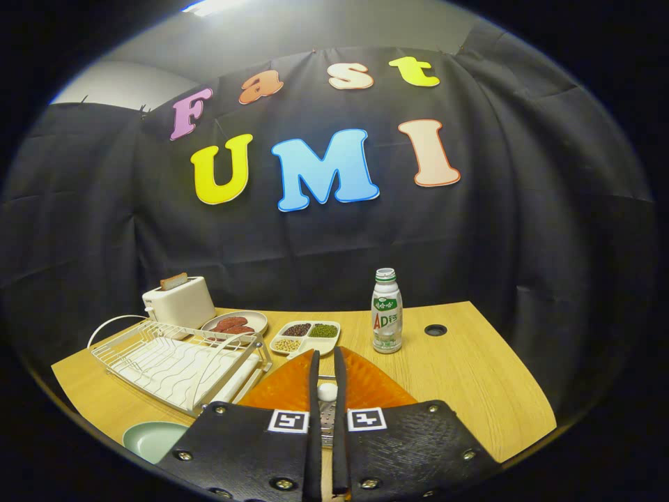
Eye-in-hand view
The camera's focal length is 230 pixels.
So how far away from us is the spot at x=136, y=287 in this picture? Measured from the camera, the spot at x=136, y=287 is 0.812 meters away.
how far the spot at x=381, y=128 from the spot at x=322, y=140 Straight-line distance, the spot at x=381, y=128 to the spot at x=322, y=140: 0.213 meters.
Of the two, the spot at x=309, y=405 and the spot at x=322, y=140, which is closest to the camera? Between the spot at x=322, y=140 and the spot at x=309, y=405, the nearer to the camera turns out to be the spot at x=309, y=405.
